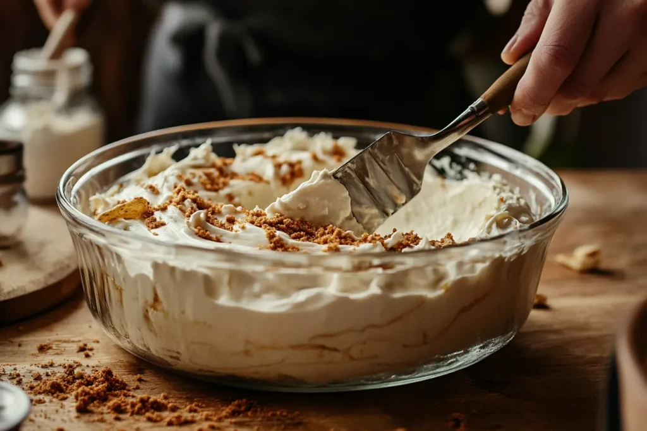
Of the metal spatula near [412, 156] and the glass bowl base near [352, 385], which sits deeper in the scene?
metal spatula
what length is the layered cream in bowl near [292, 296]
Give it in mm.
213
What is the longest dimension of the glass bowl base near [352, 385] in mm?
178
